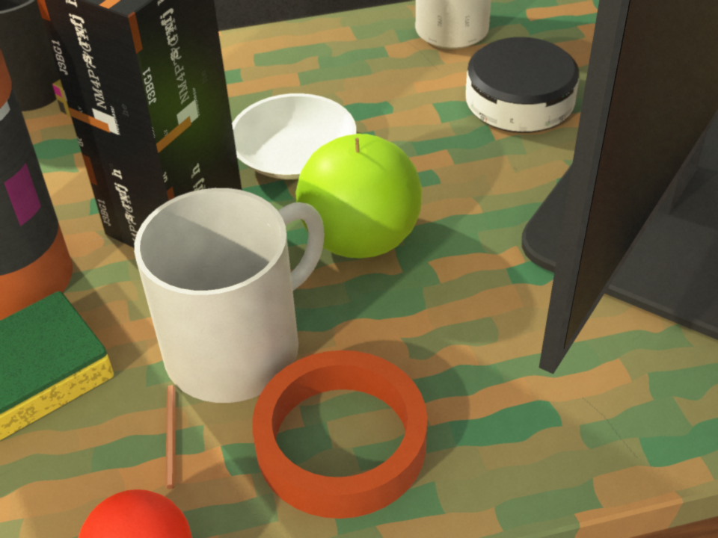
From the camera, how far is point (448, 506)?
553mm

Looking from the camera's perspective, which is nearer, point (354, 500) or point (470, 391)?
point (354, 500)

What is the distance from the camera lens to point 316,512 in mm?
549

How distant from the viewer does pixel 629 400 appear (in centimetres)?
59.8

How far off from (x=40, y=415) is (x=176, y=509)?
135mm

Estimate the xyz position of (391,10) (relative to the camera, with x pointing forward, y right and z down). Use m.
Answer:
(0.895, 0.029, -0.228)

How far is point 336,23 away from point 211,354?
1.352 ft

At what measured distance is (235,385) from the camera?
1.950 feet

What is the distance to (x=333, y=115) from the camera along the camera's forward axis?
76.7cm

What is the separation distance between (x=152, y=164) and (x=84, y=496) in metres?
0.200

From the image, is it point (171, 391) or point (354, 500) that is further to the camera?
point (171, 391)

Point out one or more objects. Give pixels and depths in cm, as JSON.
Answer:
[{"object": "mug", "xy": [235, 320], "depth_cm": 55.4}]

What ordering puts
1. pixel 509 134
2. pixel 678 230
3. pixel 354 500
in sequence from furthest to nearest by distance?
pixel 509 134 → pixel 678 230 → pixel 354 500

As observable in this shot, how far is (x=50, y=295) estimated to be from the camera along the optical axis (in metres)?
0.632

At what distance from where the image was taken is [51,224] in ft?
2.108

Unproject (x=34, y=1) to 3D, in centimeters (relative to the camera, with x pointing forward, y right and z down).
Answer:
(74.3, -23.8, -19.6)

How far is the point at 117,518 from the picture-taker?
490 millimetres

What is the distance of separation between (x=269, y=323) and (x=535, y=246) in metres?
0.201
